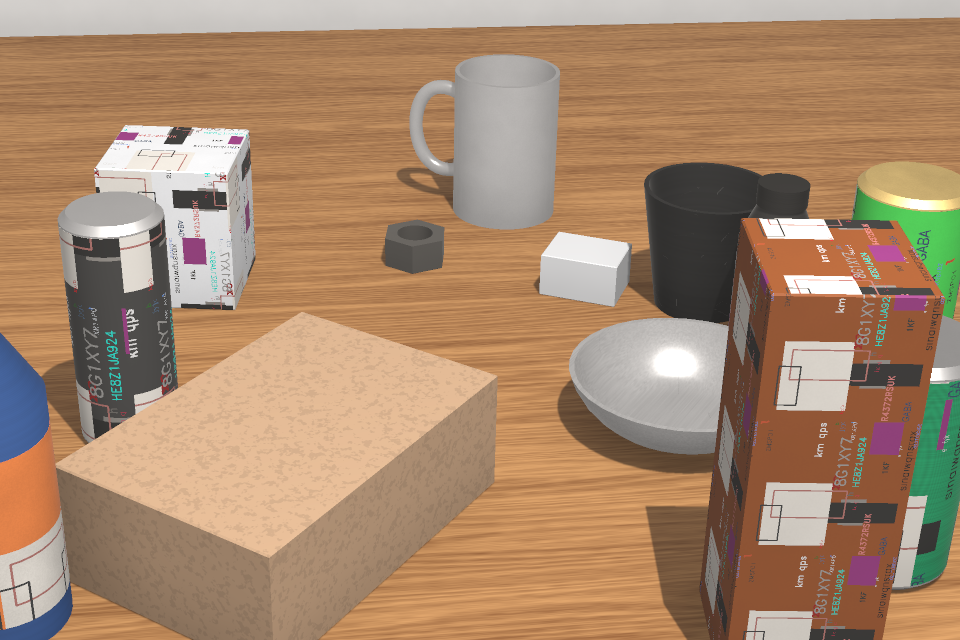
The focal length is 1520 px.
Verify: the cup seen at (695,236) has smaller depth from the camera than the can seen at (117,306). (Y/N)
N
Find the distance between the box seen at (278,483) and the can seen at (117,306).
Around 15.4 centimetres, point to point.
What's the camera depth reading for the box seen at (278,483)?
The depth is 68.0 centimetres.
